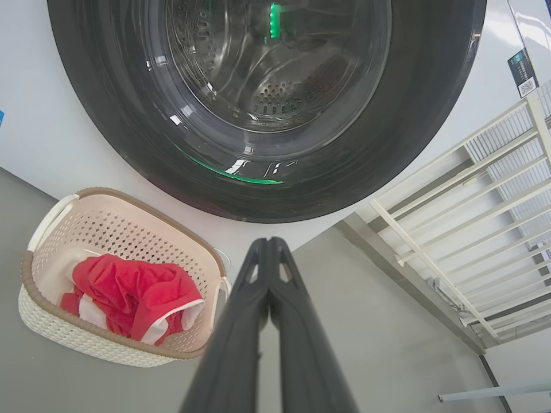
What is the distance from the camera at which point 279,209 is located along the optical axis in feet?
1.48

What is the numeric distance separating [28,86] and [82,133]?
8.4cm

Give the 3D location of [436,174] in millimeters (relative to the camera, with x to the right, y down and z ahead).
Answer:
(830, -163, 1454)

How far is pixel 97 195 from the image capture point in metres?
0.43

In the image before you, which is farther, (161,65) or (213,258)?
(213,258)

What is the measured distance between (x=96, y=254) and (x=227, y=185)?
0.28 metres

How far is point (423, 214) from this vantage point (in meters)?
1.59

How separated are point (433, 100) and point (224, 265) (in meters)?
0.45

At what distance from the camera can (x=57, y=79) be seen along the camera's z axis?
359 millimetres

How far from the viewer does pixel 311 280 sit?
1.11 m

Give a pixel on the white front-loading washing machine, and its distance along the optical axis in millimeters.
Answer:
(33, 143), 413 millimeters

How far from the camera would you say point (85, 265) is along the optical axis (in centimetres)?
43.2

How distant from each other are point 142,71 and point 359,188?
1.120 ft

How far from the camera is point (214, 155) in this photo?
44.4 centimetres

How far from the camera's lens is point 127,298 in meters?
0.40

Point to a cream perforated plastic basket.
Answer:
(73,335)

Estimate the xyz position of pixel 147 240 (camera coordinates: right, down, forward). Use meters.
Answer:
(-0.242, 0.065, 0.520)

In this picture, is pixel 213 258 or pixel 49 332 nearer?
pixel 49 332
